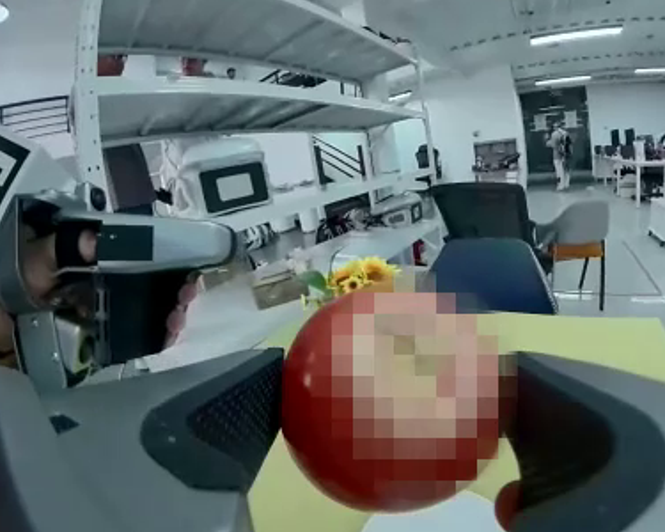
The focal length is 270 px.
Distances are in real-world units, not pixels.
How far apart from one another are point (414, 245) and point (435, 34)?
10.579 ft

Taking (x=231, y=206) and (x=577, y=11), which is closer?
(x=231, y=206)

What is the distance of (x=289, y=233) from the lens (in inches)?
176.67

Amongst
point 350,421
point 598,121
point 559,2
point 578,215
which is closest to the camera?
point 350,421

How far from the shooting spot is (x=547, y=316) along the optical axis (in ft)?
1.462

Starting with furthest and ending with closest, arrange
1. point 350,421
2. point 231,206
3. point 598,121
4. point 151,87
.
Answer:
point 598,121
point 231,206
point 151,87
point 350,421

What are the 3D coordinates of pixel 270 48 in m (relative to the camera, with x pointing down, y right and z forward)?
(-1.181, -0.402, 1.216)

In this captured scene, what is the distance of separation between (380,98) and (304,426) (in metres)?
2.478

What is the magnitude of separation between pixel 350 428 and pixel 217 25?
4.747ft

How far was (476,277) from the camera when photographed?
763 mm

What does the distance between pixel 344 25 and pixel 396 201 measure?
48.06 inches

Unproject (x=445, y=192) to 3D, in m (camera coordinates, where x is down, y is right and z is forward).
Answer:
(-0.337, 0.522, 1.129)

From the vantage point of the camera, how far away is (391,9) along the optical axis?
6.510 feet

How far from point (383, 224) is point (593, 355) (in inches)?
67.86

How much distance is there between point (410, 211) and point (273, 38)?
1409 mm

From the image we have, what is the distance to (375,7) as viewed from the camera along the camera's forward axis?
1.924m

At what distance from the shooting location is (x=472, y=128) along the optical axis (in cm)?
441.4

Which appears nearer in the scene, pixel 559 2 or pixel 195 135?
pixel 195 135

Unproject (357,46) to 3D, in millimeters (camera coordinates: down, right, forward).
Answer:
(-1295, 96, 1277)

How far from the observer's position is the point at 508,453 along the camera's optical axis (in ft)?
0.842

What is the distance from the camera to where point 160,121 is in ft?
2.972

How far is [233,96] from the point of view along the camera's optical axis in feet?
2.499
